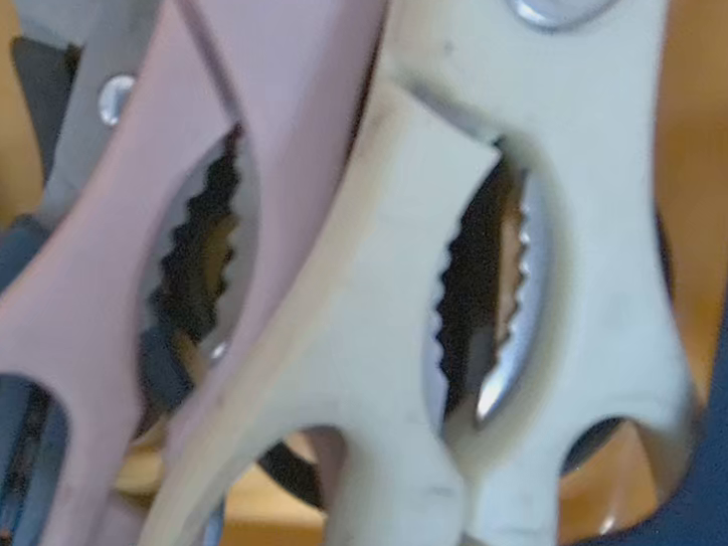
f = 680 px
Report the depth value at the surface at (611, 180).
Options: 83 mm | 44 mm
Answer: 83 mm
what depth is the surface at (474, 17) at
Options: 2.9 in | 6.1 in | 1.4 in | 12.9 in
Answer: 2.9 in
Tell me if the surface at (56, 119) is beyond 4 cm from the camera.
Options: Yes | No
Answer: Yes
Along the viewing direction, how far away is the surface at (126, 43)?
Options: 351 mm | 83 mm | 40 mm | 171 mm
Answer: 83 mm
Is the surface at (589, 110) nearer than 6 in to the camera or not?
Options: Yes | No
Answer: Yes
